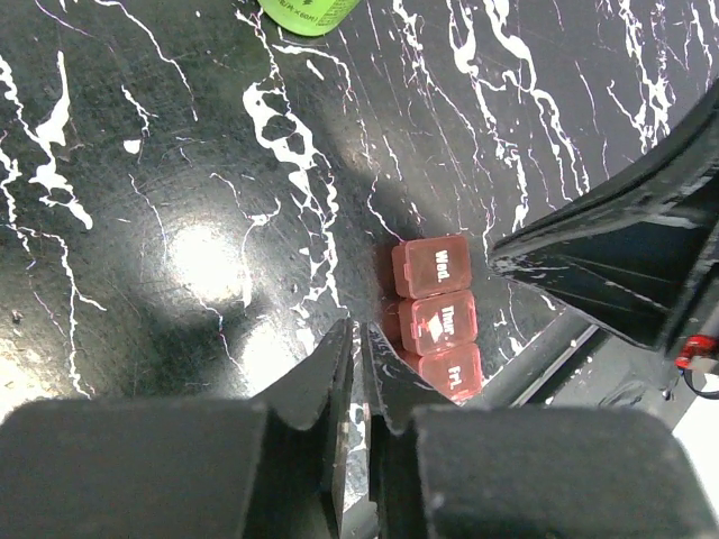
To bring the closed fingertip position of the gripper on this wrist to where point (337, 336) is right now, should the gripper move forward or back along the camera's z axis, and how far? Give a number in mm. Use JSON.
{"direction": "back", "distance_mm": 23}

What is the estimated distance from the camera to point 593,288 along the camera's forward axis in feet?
0.575

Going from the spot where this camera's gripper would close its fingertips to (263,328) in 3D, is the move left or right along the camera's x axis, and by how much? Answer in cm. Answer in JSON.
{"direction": "left", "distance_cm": 4.2}

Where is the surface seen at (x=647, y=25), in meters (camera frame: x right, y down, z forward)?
(0.229, -0.199, 0.347)

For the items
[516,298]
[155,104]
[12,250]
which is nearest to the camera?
[12,250]

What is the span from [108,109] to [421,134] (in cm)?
15.0

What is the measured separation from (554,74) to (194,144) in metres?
0.242

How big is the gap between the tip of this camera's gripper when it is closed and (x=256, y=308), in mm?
65

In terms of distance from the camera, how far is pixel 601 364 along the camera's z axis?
0.319 meters

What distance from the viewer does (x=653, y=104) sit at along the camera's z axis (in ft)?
1.155

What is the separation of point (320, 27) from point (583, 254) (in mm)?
151

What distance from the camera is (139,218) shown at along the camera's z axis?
0.567 ft

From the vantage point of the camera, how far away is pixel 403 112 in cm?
23.3

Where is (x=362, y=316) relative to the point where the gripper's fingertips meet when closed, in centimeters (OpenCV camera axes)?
(0.2, 0.2, 7.3)

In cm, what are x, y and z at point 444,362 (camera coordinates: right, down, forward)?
(4.2, 4.5, 22.0)

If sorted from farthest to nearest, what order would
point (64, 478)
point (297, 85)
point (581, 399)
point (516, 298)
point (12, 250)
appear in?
point (581, 399)
point (516, 298)
point (297, 85)
point (12, 250)
point (64, 478)

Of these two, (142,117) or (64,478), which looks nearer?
(64,478)

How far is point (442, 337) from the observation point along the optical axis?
0.721ft

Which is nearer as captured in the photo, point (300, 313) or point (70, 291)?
point (70, 291)

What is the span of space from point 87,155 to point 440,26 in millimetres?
194

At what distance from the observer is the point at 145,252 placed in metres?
0.174

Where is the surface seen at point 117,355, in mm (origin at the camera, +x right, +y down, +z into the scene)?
(-95, 32, 169)

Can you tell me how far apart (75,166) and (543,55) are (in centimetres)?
27.9

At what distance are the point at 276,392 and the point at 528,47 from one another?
0.286 m

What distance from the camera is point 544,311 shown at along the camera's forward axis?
291mm

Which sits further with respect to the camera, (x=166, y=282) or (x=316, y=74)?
(x=316, y=74)

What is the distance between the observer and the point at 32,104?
0.509 feet
